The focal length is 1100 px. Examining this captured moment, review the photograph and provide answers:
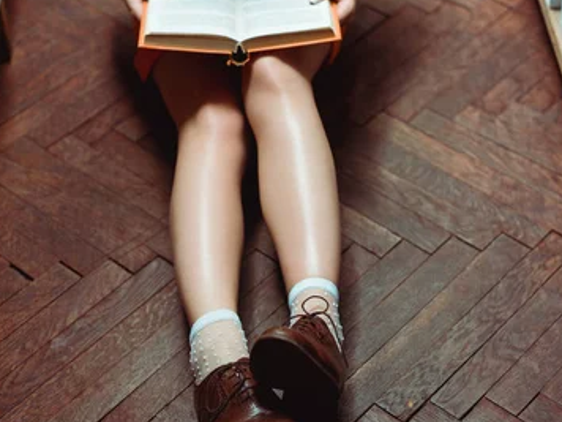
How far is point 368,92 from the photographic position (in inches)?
89.2

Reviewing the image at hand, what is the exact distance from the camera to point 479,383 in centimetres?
170

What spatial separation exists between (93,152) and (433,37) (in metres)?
0.79

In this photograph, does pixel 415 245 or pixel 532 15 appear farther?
pixel 532 15

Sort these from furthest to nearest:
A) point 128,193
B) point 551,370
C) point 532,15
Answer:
point 532,15, point 128,193, point 551,370

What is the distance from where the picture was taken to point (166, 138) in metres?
2.17

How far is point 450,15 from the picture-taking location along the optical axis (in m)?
2.48

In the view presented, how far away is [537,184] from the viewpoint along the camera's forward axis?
6.72 ft

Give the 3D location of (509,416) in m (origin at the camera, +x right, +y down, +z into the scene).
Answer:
(0.34, 0.31, 1.65)

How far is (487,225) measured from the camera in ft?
6.46

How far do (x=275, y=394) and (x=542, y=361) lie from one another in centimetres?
45

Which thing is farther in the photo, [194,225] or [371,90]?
[371,90]

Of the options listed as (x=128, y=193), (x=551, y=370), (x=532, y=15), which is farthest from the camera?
(x=532, y=15)

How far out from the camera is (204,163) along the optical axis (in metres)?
1.82

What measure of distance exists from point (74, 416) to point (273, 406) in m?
0.34

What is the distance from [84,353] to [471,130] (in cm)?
89

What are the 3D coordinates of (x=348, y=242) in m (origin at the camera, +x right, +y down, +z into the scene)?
(0.12, 0.06, 1.94)

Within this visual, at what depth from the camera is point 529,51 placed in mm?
2367

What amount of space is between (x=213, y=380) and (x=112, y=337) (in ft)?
0.96

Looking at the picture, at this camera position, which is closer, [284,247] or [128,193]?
[284,247]

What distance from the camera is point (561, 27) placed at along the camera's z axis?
229 centimetres

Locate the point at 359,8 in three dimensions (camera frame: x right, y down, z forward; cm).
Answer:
(18, -46, 250)

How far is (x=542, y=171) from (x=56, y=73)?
3.39 feet
